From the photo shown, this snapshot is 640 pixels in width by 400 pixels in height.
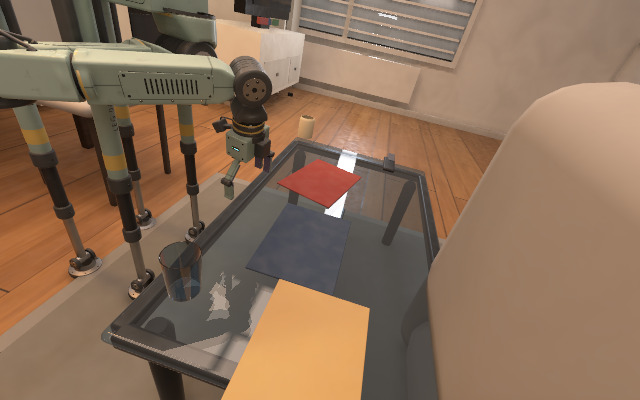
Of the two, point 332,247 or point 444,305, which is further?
point 332,247

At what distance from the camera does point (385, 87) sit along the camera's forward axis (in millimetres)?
3706

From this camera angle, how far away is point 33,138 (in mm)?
710

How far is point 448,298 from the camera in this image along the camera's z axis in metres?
0.507

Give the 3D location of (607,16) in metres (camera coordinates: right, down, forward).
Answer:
(3.104, -1.981, 2.985)

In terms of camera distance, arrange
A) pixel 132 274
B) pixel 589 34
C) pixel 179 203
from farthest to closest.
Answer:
pixel 589 34
pixel 179 203
pixel 132 274

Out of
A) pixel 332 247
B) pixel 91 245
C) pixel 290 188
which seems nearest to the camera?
pixel 332 247

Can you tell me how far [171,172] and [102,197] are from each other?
1.216 ft

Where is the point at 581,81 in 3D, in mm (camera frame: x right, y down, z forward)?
(3132, -1419, 3311)

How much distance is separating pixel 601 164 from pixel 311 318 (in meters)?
0.470

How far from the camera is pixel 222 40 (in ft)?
7.577

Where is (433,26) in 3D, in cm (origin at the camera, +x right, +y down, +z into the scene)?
(136.5, -208.6, 332.4)

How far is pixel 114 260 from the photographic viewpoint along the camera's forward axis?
103.5 cm

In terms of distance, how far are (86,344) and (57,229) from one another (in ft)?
1.975

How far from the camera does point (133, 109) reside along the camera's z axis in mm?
2287

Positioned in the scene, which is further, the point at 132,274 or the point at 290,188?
the point at 132,274

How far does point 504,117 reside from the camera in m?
3.687

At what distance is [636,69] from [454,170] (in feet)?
8.205

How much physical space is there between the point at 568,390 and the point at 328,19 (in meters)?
4.129

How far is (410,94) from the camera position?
367.8 centimetres

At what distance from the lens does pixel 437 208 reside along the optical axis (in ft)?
6.107

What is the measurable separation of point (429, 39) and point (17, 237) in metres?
4.026

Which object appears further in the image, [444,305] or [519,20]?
[519,20]
